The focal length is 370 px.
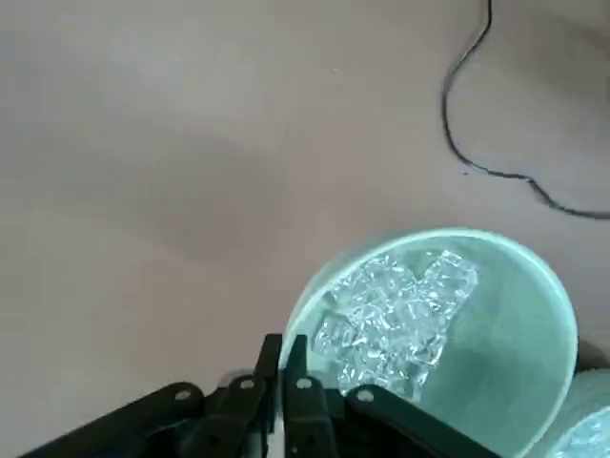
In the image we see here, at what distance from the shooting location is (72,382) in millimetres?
440

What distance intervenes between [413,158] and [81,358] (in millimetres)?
437

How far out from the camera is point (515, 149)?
0.363m

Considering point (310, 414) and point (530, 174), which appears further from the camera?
point (530, 174)

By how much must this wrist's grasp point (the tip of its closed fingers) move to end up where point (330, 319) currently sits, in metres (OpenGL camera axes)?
(0.019, 0.011, -0.016)

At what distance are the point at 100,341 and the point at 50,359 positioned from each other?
2.75 inches

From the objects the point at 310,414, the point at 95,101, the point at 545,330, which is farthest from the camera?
the point at 95,101

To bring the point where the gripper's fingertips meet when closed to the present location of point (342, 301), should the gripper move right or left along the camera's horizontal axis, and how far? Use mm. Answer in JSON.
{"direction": "right", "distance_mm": 25}

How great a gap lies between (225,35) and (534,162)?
1.066 ft

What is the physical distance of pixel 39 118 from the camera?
1.209 feet

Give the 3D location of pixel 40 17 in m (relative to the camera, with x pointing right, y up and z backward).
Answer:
(-0.251, 0.204, -0.347)

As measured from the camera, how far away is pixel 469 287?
163 mm

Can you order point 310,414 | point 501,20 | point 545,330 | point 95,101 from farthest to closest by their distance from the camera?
point 95,101 → point 501,20 → point 545,330 → point 310,414

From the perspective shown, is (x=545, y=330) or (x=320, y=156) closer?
(x=545, y=330)

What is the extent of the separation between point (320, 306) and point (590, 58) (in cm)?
36.7

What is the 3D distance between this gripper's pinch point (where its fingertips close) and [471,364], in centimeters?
8.5

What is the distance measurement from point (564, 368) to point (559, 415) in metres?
0.231

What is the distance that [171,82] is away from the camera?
0.357 meters

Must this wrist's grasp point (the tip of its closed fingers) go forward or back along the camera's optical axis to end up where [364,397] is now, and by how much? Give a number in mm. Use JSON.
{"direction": "back", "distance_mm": 54}

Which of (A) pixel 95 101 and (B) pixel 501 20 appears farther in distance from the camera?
(A) pixel 95 101

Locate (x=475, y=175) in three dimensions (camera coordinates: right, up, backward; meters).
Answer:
(0.169, 0.059, -0.370)

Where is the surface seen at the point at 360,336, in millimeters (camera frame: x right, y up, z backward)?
(26, -49, -176)

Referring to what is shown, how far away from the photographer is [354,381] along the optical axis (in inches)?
7.14

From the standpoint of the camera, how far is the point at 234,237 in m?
0.390

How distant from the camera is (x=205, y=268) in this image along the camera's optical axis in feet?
1.307

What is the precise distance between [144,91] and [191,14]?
0.276 feet

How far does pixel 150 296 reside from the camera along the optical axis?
1.339 ft
